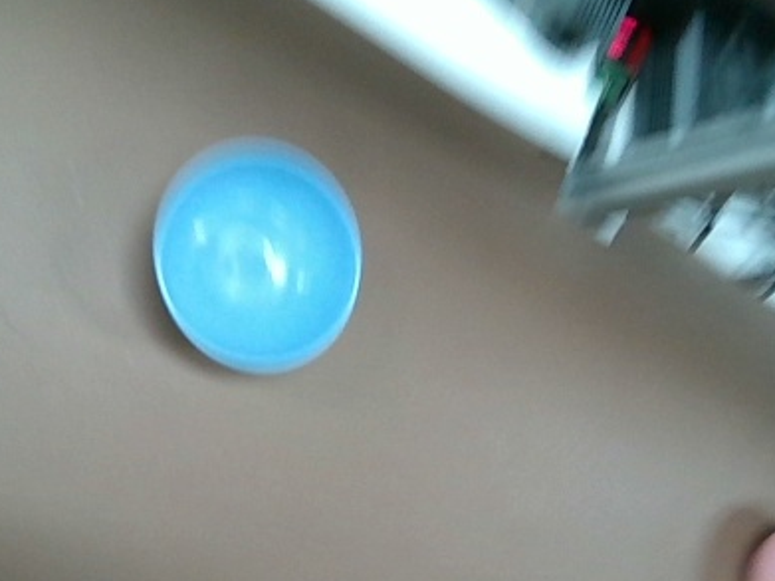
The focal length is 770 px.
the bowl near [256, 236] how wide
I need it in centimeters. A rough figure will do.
14 centimeters
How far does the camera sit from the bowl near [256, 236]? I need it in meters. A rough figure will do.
0.53 meters
